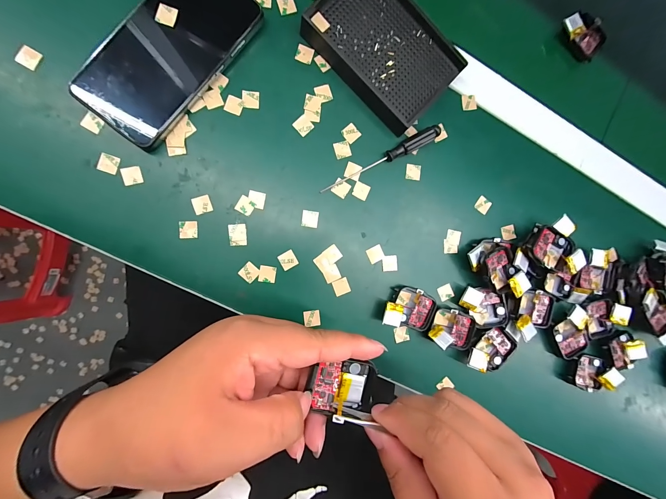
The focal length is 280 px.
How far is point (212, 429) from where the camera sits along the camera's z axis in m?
0.125

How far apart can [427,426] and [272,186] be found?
222mm

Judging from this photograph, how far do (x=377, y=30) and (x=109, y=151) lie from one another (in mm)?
267

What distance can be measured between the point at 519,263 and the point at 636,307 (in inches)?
6.18

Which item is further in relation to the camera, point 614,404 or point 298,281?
point 614,404

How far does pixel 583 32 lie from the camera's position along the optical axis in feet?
1.035

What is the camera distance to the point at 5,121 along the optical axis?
0.240 meters

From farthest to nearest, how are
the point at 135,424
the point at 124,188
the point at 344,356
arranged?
the point at 124,188 > the point at 344,356 > the point at 135,424

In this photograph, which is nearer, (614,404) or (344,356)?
(344,356)

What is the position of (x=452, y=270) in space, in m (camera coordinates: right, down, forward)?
(0.126, 0.022, 0.301)

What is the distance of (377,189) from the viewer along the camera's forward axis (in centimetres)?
28.6

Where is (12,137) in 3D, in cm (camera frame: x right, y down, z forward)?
(-27.1, -9.5, 24.0)

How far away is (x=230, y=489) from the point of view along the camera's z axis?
0.169 metres

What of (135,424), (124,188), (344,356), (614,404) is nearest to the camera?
(135,424)

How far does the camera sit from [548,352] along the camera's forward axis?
1.056ft

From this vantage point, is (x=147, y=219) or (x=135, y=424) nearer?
(x=135, y=424)

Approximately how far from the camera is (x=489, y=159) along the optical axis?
303 millimetres

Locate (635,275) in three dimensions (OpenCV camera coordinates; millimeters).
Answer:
(321, 28, 303)

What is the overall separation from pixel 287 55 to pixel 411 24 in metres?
0.122

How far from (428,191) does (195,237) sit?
0.762 feet

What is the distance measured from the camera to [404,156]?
28.9cm

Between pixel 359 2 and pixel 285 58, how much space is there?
0.085 m

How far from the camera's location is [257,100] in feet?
0.872
